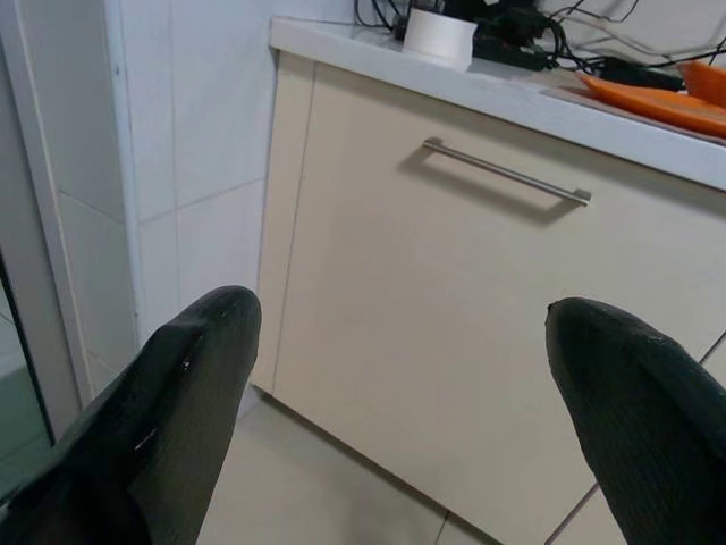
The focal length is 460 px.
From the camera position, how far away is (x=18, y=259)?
0.57 meters

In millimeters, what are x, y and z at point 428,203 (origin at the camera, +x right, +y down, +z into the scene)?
(78, -92, 598)

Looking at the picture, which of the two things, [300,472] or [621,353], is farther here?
[300,472]

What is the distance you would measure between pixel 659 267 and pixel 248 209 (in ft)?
1.80

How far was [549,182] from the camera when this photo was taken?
50.7cm

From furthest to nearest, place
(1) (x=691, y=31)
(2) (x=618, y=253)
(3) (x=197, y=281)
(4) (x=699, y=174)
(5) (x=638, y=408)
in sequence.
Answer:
1. (1) (x=691, y=31)
2. (3) (x=197, y=281)
3. (2) (x=618, y=253)
4. (4) (x=699, y=174)
5. (5) (x=638, y=408)

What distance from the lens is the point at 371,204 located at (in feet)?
2.10

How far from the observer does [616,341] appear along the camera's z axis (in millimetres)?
77

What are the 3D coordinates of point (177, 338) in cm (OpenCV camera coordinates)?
(-3.0, 1.0, 7.3)

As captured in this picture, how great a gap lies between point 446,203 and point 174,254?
36.2 centimetres

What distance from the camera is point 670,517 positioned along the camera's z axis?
6.3 centimetres

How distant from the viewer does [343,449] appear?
3.145ft

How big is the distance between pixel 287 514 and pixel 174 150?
65.9 cm

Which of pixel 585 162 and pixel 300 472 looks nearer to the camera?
pixel 585 162

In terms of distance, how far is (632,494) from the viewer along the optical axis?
7.1 cm

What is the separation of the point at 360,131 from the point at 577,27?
59.6 centimetres

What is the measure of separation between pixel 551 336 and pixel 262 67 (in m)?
0.61

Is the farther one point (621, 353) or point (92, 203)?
point (92, 203)

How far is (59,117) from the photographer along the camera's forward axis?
490 mm

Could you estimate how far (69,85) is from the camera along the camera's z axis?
462 millimetres

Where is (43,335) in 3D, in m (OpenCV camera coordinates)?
(-0.458, 0.085, 0.644)

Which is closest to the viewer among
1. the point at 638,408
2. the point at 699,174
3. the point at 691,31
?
the point at 638,408

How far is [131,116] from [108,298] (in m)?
0.26
